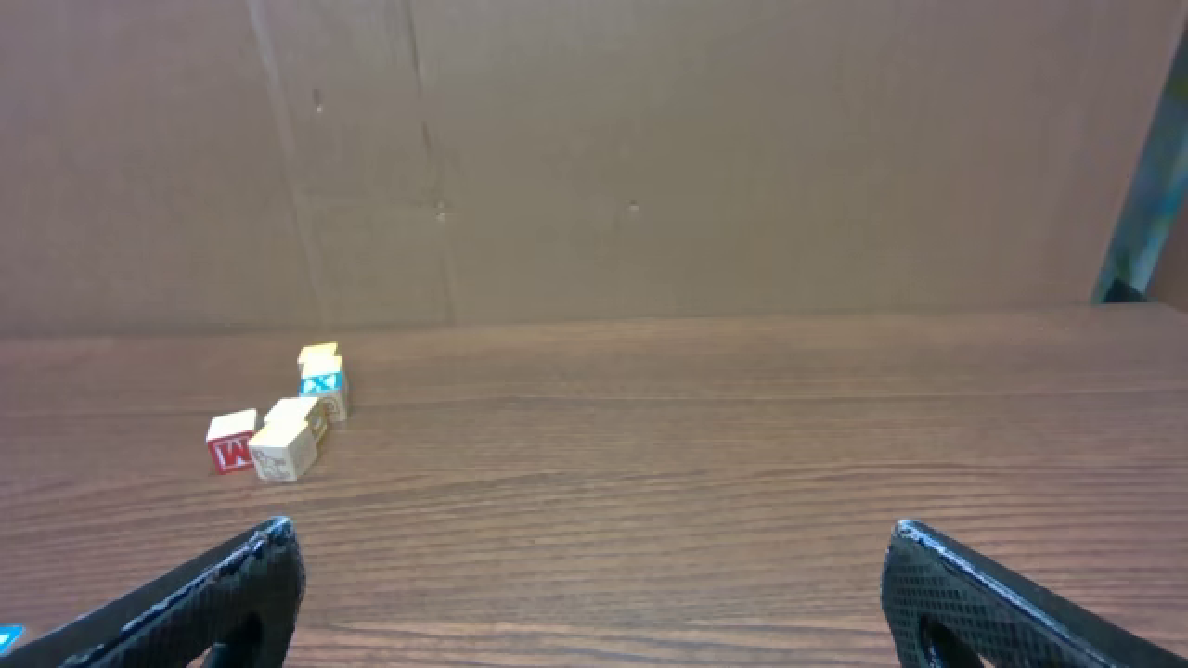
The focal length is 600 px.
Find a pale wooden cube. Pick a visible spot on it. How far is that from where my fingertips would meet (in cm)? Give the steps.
Where the fingertips would meet: at (587, 552), depth ≈ 9.5 cm
Pale wooden cube: at (283, 444), depth ≈ 40.4 cm
Ahead = object depth - fingertip depth = 40.4 - 9.5 = 30.9 cm
Right of the fingertips ≈ -20.6 cm
Down from the fingertips ≈ 4.1 cm
Distance = √(ahead² + right² + down²) = √(30.9² + (-20.6)² + 4.1²) = 37.4 cm
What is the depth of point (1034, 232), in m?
0.581
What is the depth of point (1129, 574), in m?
0.308
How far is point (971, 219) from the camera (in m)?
0.579
